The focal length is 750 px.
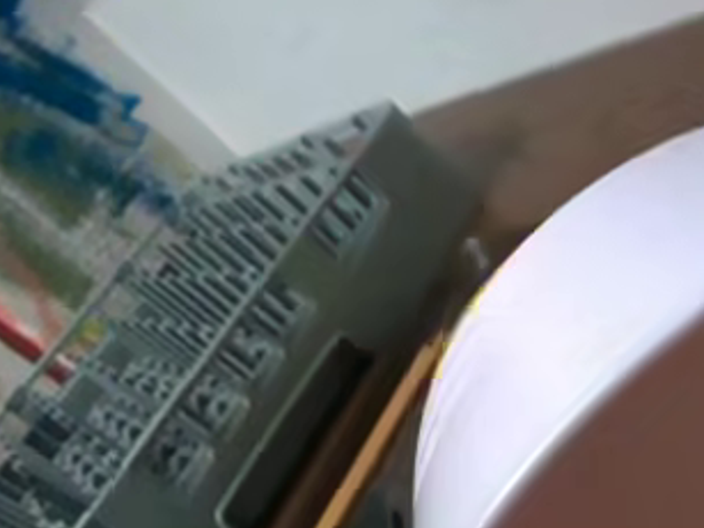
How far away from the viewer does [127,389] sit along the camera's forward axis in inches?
33.48

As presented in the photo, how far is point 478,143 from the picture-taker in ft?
2.195

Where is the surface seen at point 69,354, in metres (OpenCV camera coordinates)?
(-0.332, 0.108, 0.900)

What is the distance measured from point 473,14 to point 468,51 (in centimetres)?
4.7

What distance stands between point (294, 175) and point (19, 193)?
21.20 inches

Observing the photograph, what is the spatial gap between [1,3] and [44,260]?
1.220 feet

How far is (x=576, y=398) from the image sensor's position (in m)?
0.065

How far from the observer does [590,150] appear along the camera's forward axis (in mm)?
523

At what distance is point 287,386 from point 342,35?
0.453m

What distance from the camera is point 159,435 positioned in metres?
0.469

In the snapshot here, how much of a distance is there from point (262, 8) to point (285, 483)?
1.897ft

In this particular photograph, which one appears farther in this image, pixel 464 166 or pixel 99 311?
pixel 99 311

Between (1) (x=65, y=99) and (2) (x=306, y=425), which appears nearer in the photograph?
(2) (x=306, y=425)

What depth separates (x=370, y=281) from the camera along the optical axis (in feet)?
1.777

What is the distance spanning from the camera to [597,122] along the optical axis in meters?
0.541

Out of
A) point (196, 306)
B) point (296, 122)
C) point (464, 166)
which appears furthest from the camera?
point (296, 122)

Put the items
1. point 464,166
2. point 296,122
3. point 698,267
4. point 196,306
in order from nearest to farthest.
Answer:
point 698,267
point 464,166
point 196,306
point 296,122

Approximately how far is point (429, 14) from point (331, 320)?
34.2 cm

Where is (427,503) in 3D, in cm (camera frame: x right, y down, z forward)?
(0.9, 2.7, 8.2)

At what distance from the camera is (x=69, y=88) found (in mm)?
1140

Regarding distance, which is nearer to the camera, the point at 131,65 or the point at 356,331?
the point at 356,331

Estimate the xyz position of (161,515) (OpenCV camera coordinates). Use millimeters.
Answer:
(-116, 155, 464)

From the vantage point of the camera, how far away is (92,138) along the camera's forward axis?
3.794 feet
